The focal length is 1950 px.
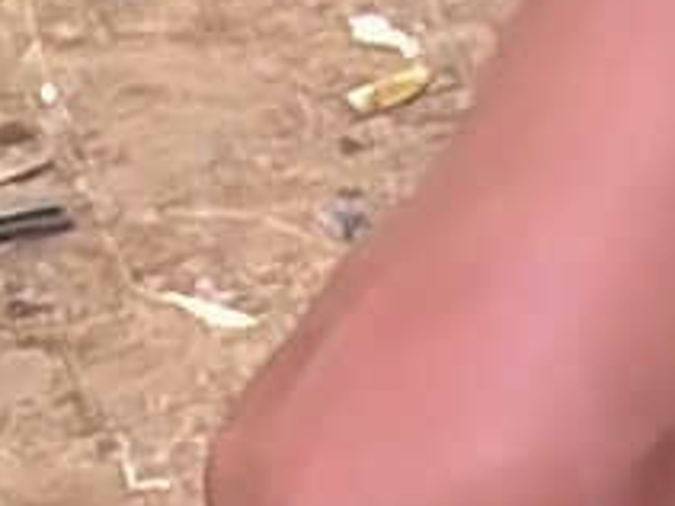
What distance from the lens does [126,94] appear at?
65.3 centimetres

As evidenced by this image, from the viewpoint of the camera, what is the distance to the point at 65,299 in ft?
1.93

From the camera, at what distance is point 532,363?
1.008 feet

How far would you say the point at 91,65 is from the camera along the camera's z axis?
662mm

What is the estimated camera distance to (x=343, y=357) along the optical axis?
0.31m

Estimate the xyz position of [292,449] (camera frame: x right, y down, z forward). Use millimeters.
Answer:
(-7, 31, 306)

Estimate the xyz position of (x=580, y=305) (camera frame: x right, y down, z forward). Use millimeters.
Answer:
(38, 8, 311)

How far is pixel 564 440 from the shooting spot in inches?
11.88

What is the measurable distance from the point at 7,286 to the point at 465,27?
20.0 centimetres

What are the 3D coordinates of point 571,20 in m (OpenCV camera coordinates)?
(0.039, -0.039, 0.340)

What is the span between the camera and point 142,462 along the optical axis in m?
0.54

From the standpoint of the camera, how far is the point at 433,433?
0.993ft

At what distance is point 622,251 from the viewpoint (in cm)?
31.4
